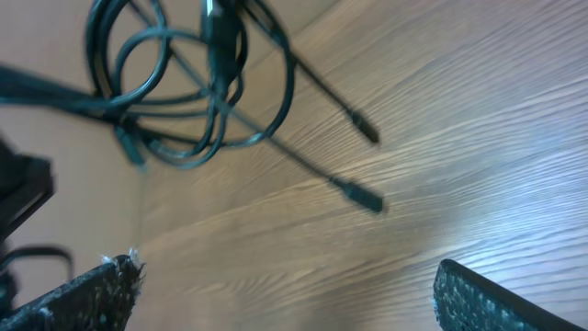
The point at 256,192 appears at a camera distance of 68.0 centimeters.
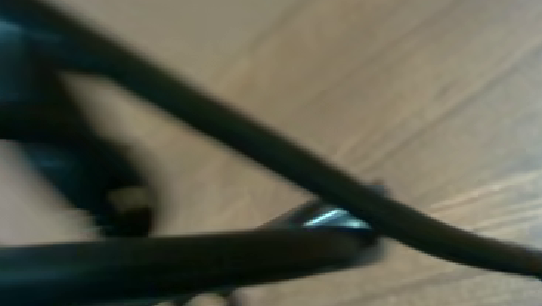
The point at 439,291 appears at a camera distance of 47.0 centimeters.
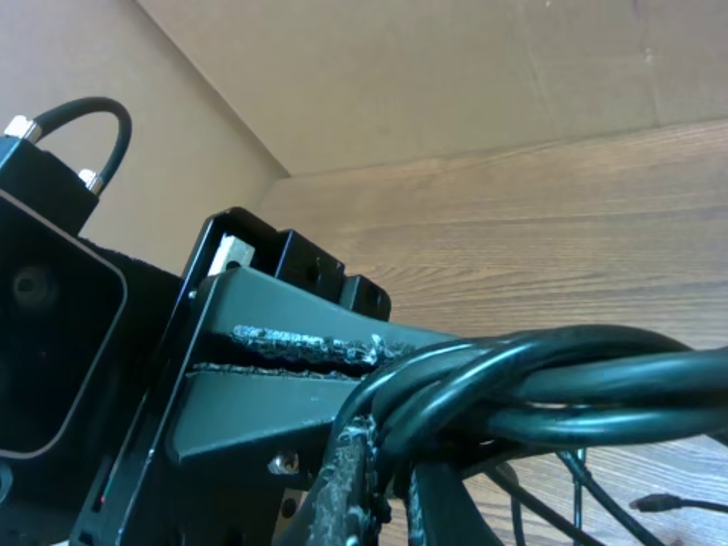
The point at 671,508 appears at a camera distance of 40.7 centimeters.
